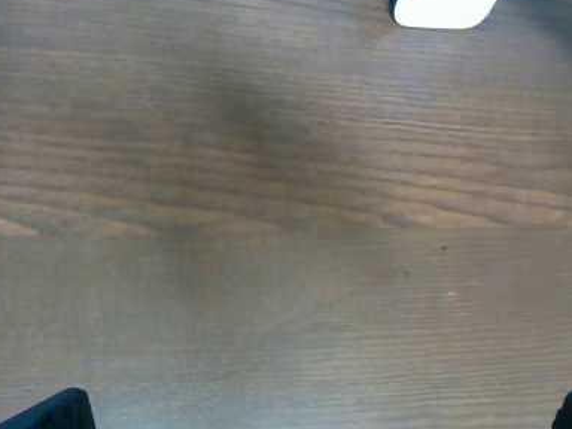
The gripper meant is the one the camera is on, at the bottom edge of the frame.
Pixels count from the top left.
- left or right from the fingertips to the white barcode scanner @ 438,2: Right.
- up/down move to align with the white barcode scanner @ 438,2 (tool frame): Up by 78 mm.
